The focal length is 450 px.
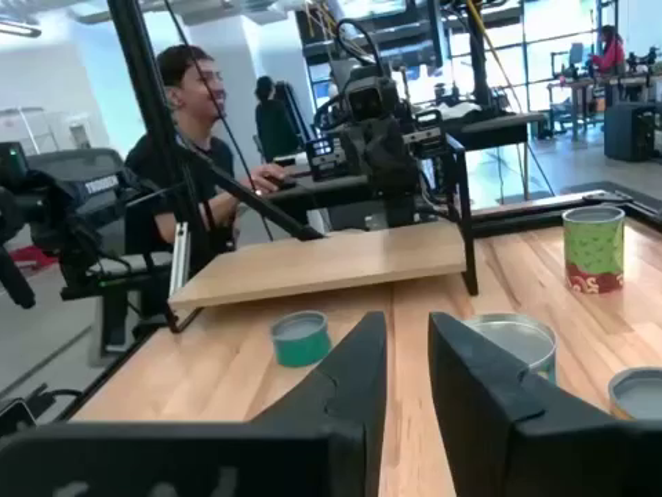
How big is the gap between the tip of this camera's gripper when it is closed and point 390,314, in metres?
0.442

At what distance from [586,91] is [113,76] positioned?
493.6 cm

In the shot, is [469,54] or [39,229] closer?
[39,229]

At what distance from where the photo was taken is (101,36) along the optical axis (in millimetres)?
4567

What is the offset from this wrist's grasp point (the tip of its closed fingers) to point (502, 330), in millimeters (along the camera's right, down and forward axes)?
(92, 34, 175)

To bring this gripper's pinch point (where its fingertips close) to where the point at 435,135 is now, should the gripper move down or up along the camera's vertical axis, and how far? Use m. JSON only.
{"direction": "up", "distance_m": 0.160}

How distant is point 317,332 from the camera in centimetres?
47.2

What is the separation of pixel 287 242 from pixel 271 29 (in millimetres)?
4359

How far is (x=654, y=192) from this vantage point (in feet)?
11.551

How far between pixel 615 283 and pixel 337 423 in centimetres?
53.0

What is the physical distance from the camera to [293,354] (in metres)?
0.470

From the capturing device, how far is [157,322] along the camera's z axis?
655 mm

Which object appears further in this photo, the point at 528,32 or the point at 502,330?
the point at 528,32

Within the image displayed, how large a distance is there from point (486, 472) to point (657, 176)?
4.961 metres

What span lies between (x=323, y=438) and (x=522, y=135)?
1.220 metres

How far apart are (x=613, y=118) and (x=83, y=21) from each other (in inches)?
214.30

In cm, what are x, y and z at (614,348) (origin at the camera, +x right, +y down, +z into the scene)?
(25.9, 9.1, 38.6)

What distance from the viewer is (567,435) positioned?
0.147 feet

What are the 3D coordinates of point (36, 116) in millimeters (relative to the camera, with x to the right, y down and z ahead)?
(-2701, -1214, 4347)

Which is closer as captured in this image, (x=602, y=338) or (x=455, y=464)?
(x=455, y=464)

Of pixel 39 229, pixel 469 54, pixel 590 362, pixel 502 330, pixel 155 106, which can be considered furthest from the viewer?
pixel 469 54

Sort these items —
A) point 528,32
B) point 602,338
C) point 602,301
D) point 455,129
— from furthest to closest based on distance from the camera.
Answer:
point 528,32, point 455,129, point 602,301, point 602,338

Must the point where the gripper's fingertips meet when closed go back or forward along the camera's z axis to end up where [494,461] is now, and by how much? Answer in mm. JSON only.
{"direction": "back", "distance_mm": 44}

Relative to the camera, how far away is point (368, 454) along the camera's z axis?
2.49 inches

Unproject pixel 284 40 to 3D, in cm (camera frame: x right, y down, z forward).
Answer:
(-45.3, -207.2, 453.1)

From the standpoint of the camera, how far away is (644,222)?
0.646 meters

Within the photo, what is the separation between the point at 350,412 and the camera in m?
0.061
